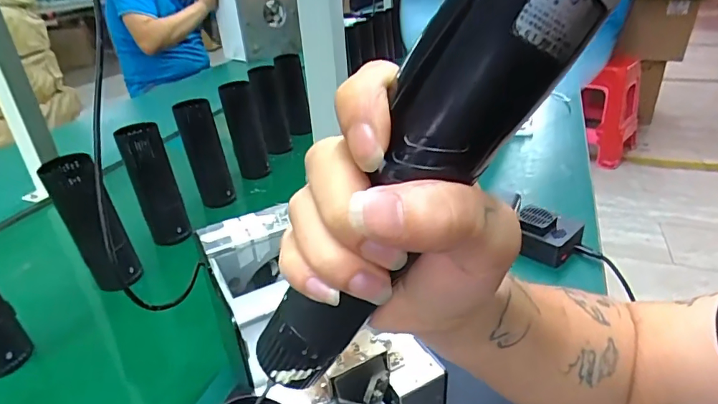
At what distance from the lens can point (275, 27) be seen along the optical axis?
6.490 feet

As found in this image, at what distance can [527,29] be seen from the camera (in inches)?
4.88

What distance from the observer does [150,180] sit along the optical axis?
633 millimetres

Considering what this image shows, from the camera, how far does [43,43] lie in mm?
1929

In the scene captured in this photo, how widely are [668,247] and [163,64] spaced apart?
89.41 inches

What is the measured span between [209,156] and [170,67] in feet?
4.46

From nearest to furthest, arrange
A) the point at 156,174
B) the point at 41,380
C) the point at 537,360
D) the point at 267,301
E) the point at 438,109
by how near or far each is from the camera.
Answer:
the point at 438,109
the point at 537,360
the point at 267,301
the point at 41,380
the point at 156,174

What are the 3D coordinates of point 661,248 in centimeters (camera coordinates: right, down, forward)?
(132.7, 20.6, 204.0)

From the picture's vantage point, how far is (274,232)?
0.38m

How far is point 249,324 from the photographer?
29.6cm

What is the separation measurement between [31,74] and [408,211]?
2.47m

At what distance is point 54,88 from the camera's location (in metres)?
2.08

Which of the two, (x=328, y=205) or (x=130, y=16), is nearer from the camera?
(x=328, y=205)

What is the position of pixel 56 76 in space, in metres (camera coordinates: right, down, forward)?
(-1.322, -0.549, 2.033)

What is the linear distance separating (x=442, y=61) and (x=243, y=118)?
733 millimetres

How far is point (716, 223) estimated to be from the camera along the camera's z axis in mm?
2153

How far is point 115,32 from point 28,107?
123.1cm

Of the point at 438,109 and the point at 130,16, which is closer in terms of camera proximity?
the point at 438,109

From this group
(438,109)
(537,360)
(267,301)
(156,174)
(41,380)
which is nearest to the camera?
(438,109)

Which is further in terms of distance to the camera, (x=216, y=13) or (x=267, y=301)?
(x=216, y=13)

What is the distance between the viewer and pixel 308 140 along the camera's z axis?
100.7 cm

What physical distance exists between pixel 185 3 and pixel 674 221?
2.31m

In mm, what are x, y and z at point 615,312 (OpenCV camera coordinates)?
(172, 75, 313)
